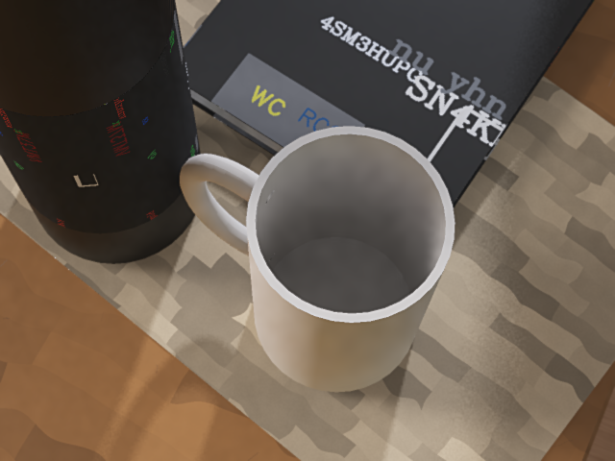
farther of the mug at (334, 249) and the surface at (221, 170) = the mug at (334, 249)
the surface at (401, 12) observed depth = 53.0 centimeters
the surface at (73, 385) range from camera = 48.8 centimeters
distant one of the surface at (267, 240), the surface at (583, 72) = the surface at (583, 72)
